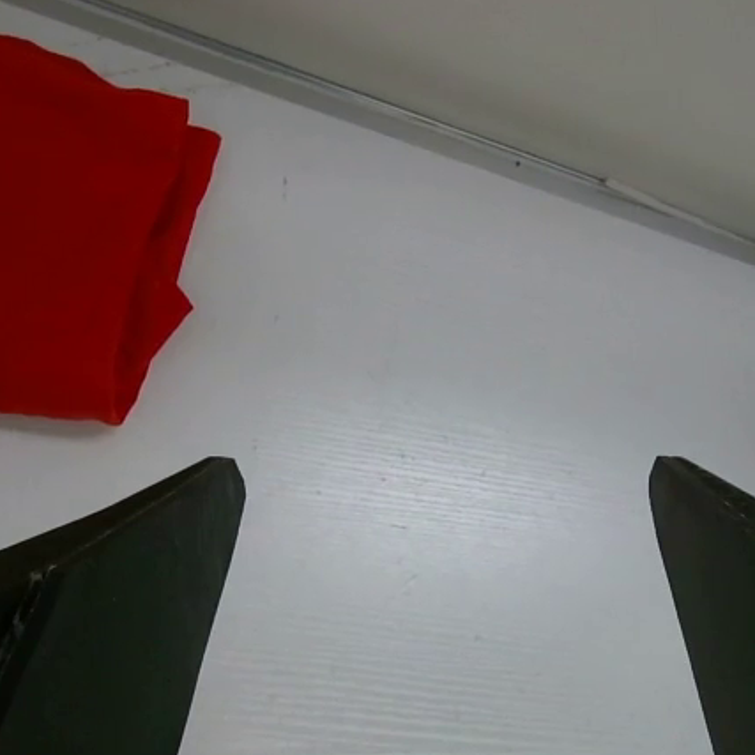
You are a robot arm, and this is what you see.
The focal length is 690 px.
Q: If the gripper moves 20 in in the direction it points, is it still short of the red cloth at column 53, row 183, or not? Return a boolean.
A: false
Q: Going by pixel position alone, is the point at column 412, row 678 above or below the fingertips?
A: In the image, the point at column 412, row 678 is below the fingertips.
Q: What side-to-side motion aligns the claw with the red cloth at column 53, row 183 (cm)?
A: Measured sideways from the fingers, the position of the red cloth at column 53, row 183 is 21.2 cm left.
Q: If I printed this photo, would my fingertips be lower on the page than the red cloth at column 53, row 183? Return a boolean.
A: True.
